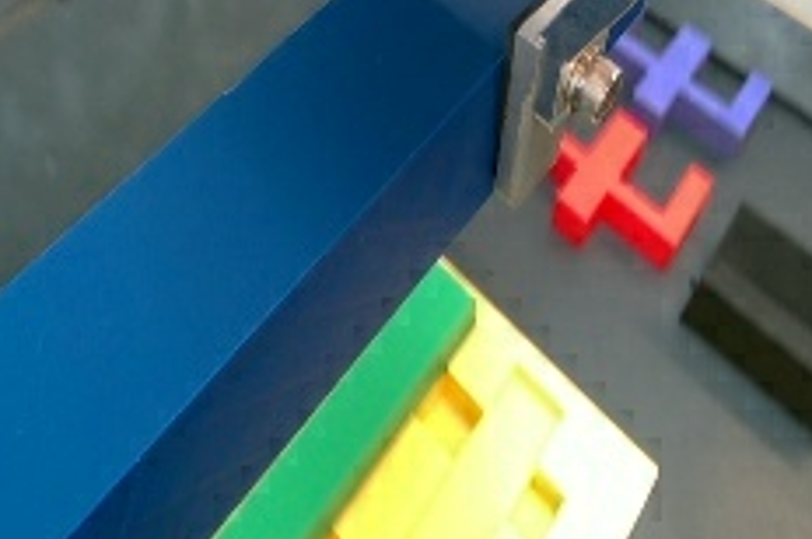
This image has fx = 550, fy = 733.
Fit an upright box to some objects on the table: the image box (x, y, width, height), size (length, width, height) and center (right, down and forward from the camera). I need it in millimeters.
1. red plastic puzzle piece: [553, 112, 161, 154]; [115, 105, 31]; [186, -57, 462] mm

